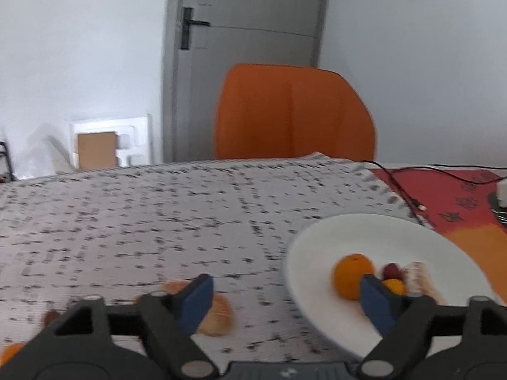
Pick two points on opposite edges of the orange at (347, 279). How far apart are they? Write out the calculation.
True size ≈ 4.2 cm
Opposite edges: (339, 294), (362, 254)
Apparent size = sqrt((362 - 339)^2 + (294 - 254)^2) = 46 px
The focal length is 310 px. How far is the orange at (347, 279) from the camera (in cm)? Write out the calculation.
Distance = focal length * true size / apparent size = 310 * 4.2 / 46 = 28.3 cm
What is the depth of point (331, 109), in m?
0.843
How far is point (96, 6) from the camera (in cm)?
108.6
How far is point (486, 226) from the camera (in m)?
0.454
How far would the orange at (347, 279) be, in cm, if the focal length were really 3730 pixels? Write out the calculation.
Distance = focal length * true size / apparent size = 3730 * 4.2 / 46 = 340.6 cm
